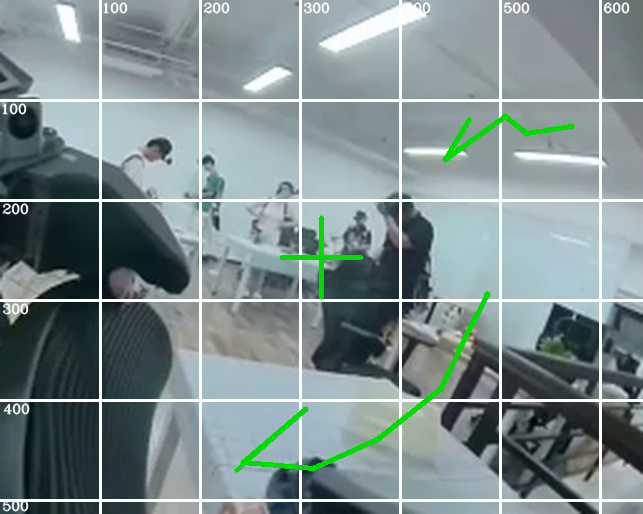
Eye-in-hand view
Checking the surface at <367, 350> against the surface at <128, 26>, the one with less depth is the surface at <367, 350>.
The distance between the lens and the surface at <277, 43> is 16.1 ft.
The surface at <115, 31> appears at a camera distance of 14.4 ft.
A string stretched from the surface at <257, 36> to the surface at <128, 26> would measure 6.0 ft.
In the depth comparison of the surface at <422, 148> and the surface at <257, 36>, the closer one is the surface at <257, 36>.
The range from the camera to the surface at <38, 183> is 0.5 ft.
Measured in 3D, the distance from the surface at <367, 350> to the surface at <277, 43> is 14.0 ft.
